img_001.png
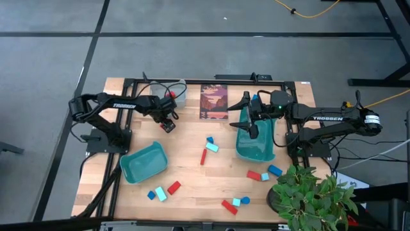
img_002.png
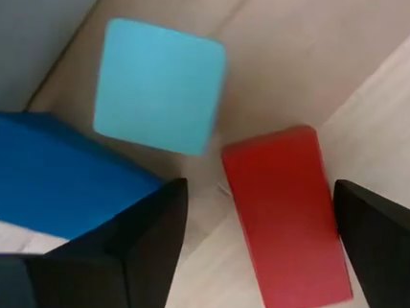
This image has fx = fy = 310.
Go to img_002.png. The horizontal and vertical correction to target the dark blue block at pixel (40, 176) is 68 mm left and 14 mm up.
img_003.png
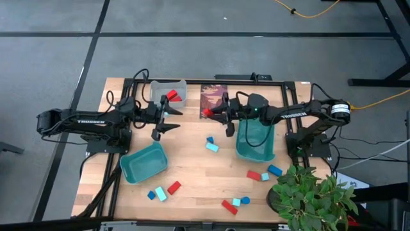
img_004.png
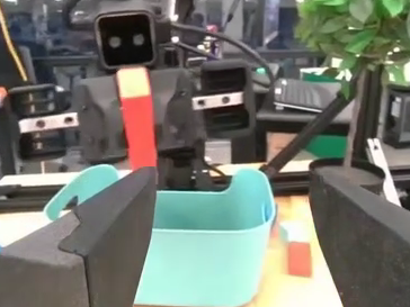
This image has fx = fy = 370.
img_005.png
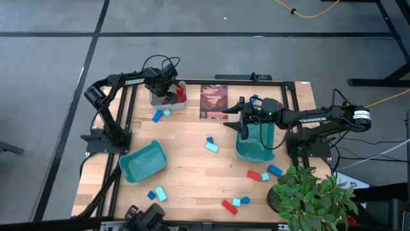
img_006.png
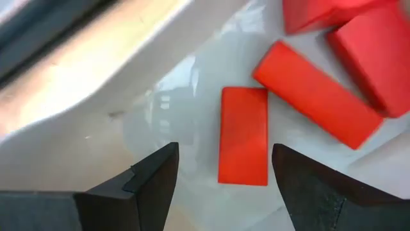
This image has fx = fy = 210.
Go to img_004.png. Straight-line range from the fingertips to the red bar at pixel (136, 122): 104 mm.
